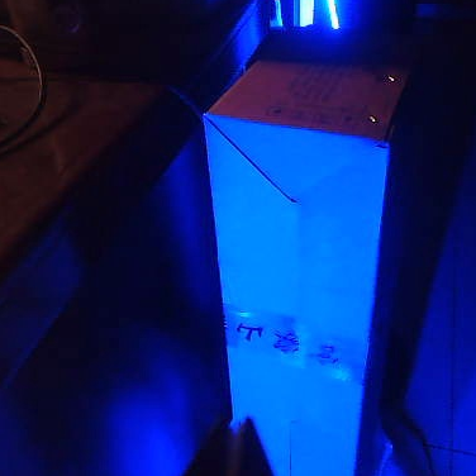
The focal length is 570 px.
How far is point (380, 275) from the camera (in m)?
0.393
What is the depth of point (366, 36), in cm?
45.0
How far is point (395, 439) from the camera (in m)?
1.028
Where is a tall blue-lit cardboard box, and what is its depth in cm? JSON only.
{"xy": [296, 136], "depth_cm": 33.9}
